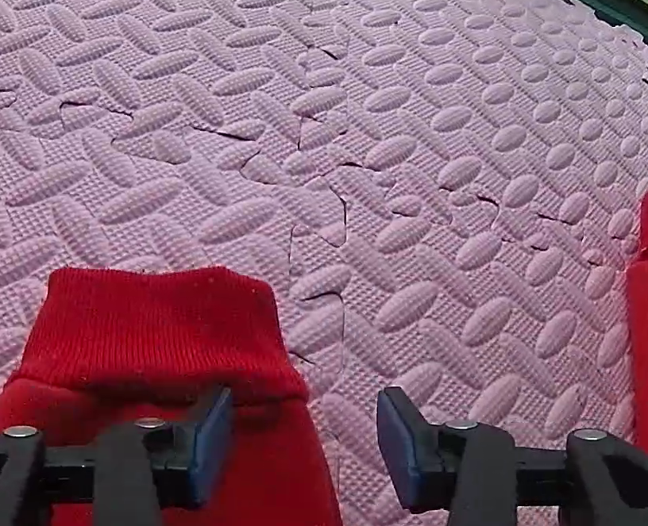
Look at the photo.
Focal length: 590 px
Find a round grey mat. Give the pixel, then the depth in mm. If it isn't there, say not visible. not visible
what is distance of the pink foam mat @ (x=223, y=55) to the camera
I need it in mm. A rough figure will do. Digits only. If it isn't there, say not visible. 272
